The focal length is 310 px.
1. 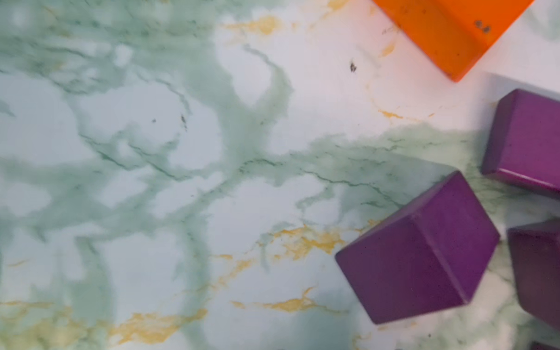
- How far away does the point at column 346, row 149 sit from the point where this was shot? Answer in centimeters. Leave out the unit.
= 12.0
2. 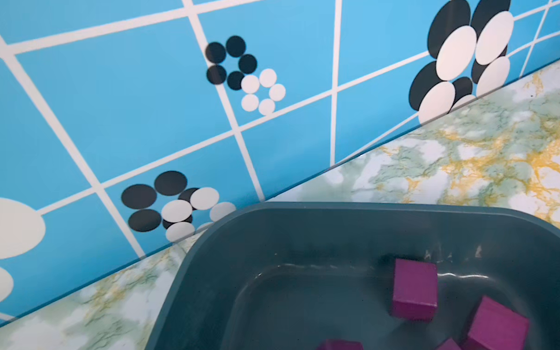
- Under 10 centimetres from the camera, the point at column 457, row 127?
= No.
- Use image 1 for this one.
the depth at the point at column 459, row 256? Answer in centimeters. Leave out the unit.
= 8.6
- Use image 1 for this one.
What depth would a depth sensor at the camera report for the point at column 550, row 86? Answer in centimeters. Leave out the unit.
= 10.7
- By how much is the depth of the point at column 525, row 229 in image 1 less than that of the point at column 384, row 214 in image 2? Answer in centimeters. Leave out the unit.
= 10.2
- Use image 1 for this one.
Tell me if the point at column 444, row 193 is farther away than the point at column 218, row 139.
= No.
